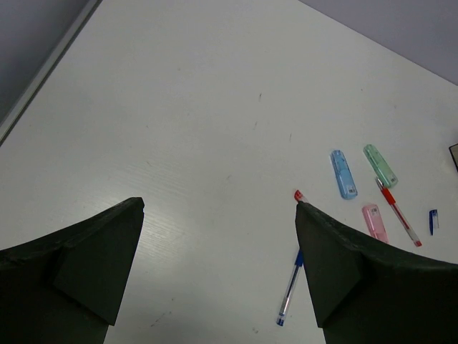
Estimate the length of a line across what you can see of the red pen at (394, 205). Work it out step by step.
Actual size ≈ 13.5 cm
Edge pixels: (377, 178), (419, 246)
Size in the image = sqrt((419 - 377)^2 + (246 - 178)^2) = 80 px
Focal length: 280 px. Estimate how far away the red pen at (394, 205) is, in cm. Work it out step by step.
Distance from the camera = focal length * actual size / size in the image = 280 * 13.5 / 80 = 47.2 cm
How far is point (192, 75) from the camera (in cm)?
45.4
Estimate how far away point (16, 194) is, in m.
0.338
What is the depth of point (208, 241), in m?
0.386
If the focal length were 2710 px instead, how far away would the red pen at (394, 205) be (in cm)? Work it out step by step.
Distance from the camera = focal length * actual size / size in the image = 2710 * 13.5 / 80 = 457.3 cm
